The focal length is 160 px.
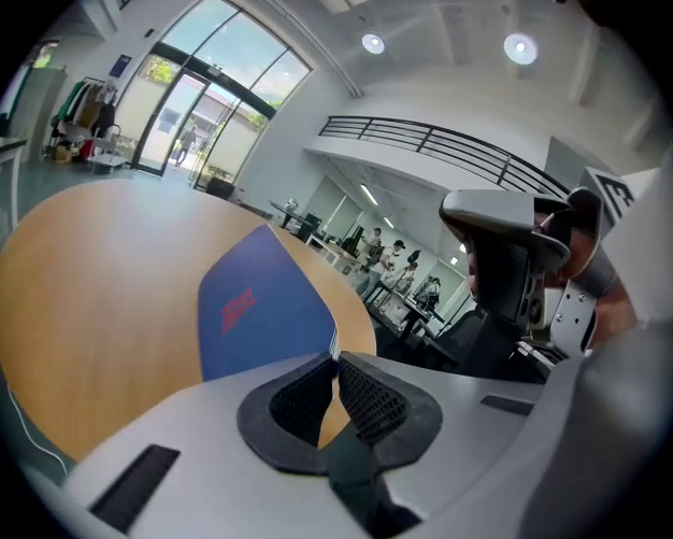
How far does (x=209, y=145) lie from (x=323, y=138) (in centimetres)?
260.6

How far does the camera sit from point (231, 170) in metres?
3.088

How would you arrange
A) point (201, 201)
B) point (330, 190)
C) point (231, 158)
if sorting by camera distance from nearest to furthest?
point (201, 201) < point (231, 158) < point (330, 190)

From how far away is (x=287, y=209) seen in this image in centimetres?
230.8

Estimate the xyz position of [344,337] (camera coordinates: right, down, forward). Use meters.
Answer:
(0.017, 0.140, 0.319)

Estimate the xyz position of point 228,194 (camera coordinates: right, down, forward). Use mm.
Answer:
(-2408, -1713, 3067)

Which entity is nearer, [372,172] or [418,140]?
[418,140]

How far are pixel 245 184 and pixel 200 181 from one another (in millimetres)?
1059

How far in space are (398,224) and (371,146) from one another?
3.416 metres

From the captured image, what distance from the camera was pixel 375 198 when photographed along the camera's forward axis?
15.276 feet

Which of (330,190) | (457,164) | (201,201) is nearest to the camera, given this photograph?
(201,201)

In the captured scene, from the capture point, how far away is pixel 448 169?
1937mm

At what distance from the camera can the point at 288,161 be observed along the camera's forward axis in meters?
3.707

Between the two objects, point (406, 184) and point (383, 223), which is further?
point (383, 223)

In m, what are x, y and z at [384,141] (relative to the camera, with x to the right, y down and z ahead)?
(0.945, -2.512, 2.673)

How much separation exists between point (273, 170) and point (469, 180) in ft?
13.427

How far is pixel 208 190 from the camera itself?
2.707 metres

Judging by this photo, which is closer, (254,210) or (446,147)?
(446,147)

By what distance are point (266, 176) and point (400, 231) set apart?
4.674 metres

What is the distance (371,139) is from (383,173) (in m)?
0.777

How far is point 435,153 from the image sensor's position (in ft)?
7.104

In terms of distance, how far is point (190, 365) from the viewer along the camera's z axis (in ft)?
0.393

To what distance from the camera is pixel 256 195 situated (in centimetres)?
370.9
